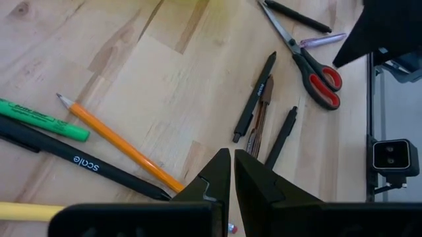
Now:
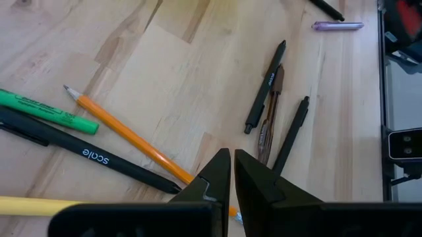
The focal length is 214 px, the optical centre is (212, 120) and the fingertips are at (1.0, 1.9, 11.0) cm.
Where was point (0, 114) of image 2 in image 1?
out of view
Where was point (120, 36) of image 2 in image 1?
[114, 46]
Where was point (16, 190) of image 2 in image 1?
[6, 195]
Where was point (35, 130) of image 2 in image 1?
[28, 137]
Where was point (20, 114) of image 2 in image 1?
[12, 121]
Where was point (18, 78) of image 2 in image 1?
[13, 85]
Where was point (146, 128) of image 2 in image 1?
[136, 136]
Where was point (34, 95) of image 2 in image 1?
[27, 103]
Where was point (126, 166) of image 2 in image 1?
[116, 173]
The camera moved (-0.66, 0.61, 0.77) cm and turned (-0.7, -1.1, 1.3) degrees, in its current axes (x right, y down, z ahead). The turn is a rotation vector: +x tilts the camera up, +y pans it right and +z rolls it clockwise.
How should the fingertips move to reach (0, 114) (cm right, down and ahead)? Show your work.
In image 1: out of view, so can't triangulate
Depth ≈ 13.4 cm
Right of the camera = (x - centre x) × depth / focal length = (0 - 212) × 13.4 / 214 = -13.3 cm
Down from the camera = (y - centre y) × depth / focal length = (114 - 120) × 13.4 / 214 = -0.4 cm
From the fingertips = (right, down, depth) - fingertips = (-13.3, -0.4, 13.4) - (1.0, 1.9, 11.0) = (-14.3, -2.3, 2.4) cm
Between the fingers? no
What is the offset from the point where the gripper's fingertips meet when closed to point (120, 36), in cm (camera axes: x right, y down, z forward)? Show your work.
In image 1: (114, 46)
Lens distortion: small
With the camera's turn undone = (114, 46) rotated by (0.7, 1.1, -1.3) degrees = (117, 46)
Parallax in y = 46 - 36 = 10 px
Pixels from centre = 46 - 120 = -74 px
Depth = (focal length × move down - pixels from centre × move ahead) / parallax = (214 × 0.61 - (-74) × 0.77) / 10 = (130.54 - (-56.98)) / 10 = 187.52 / 10 = 18.8 cm
Right of the camera = (x - centre x) × depth / focal length = (120 - 212) × 18.8 / 214 = -8.1 cm
Down from the camera = (y - centre y) × depth / focal length = (36 - 120) × 18.8 / 214 = -7.4 cm
From the fingertips = (right, down, depth) - fingertips = (-8.1, -7.4, 18.8) - (1.0, 1.9, 11.0) = (-9.1, -9.3, 7.8) cm
Between the fingers? no
